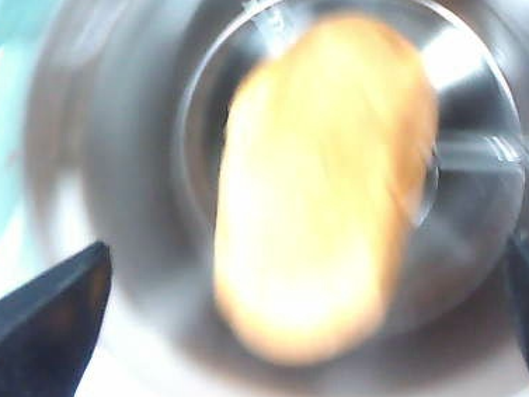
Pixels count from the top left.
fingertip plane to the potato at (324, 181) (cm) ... 3.1
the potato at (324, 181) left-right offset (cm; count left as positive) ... -0.3
